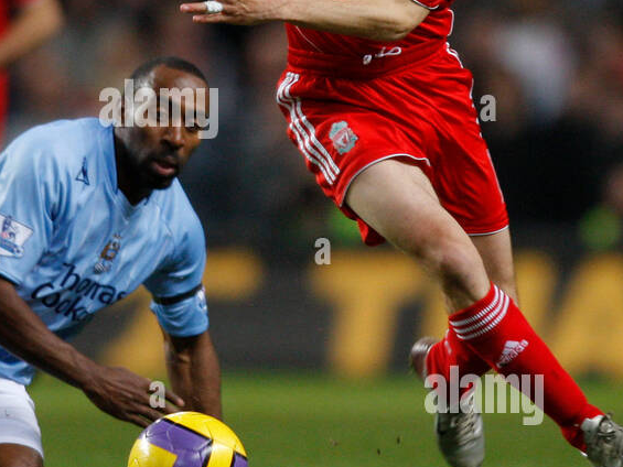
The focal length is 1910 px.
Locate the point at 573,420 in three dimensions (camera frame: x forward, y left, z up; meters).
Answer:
(6.64, -0.89, -0.64)

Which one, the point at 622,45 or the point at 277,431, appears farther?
the point at 622,45

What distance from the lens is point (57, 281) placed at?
6.40m

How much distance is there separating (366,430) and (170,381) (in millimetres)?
3731

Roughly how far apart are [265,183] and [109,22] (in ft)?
5.76

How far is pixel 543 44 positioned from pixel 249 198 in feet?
8.51

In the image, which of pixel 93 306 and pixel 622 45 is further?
pixel 622 45

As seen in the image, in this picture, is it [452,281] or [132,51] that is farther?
[132,51]

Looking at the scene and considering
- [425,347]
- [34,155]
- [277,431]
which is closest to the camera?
[34,155]

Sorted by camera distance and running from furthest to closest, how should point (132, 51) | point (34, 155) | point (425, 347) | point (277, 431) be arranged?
point (132, 51)
point (277, 431)
point (425, 347)
point (34, 155)

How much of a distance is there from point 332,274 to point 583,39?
2.93m

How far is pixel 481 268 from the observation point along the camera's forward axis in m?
6.68

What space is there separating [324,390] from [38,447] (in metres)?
5.93

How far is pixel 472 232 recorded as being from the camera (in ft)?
24.1

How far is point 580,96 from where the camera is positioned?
13802mm

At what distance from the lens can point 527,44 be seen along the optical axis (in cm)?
1443

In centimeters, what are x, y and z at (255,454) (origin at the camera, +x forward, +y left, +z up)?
(916, 27, -105)

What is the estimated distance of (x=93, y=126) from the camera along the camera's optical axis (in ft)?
21.4

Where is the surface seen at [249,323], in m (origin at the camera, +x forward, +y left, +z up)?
(13.24, 0.43, -0.62)

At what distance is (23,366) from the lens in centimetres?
679

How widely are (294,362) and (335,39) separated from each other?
6464 millimetres

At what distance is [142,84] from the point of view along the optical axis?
20.5ft

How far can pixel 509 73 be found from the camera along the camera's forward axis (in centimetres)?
1370
